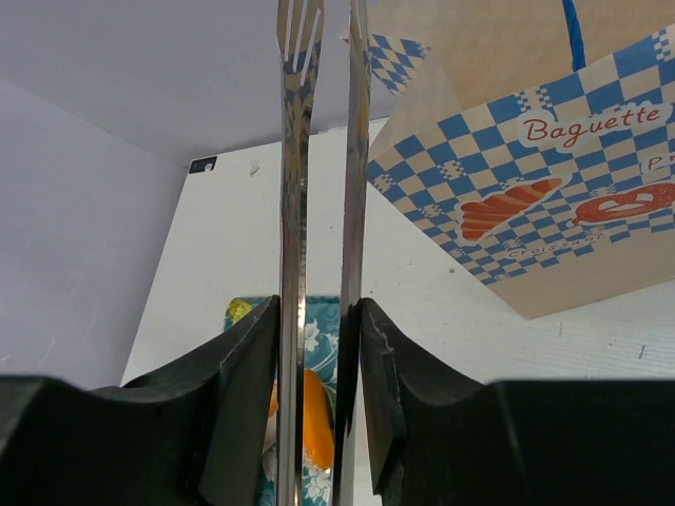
In this image, the depth of the point at (14, 131) is roughly 78 cm.
Of the point at (84, 363) and the point at (237, 452), the one with the larger depth is the point at (84, 363).
The scene depth at the point at (382, 376) is 8 cm.
In camera coordinates, the point at (253, 27) has a depth of 51 cm.
The camera sees the point at (651, 157) at a depth of 20 cm.
Along the camera's viewing axis, the point at (625, 485) is 3 cm out.
